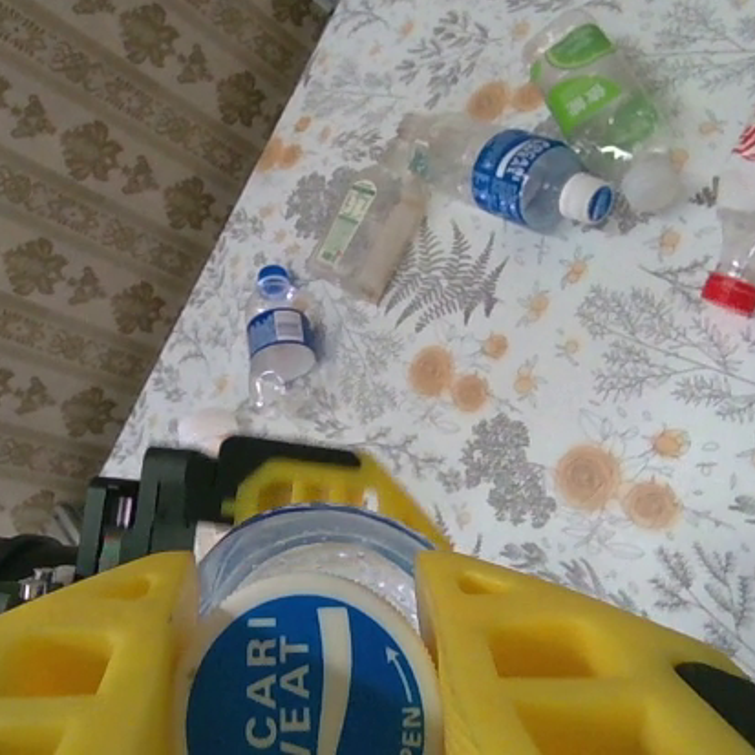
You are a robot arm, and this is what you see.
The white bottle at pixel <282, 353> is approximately 5.9 cm in width.
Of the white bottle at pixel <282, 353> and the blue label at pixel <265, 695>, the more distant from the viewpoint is the white bottle.
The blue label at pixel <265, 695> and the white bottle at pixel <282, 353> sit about 54.9 cm from each other.
